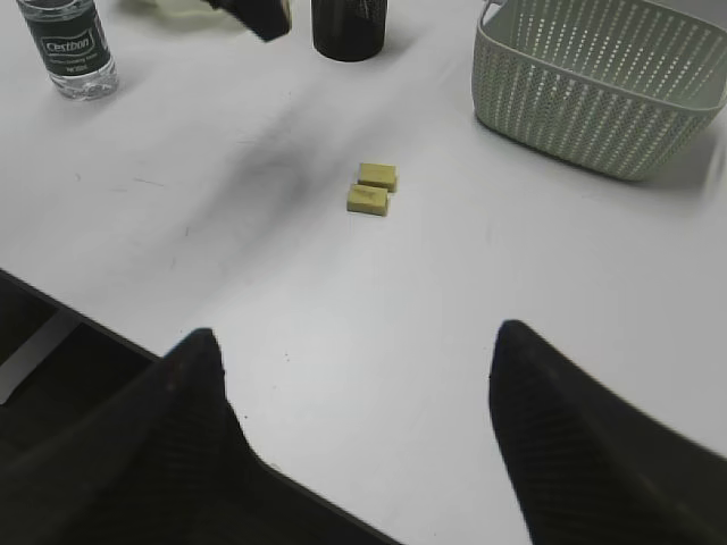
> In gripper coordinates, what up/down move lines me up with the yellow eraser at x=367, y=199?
Down by 2.8 inches
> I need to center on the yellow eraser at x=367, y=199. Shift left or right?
Right
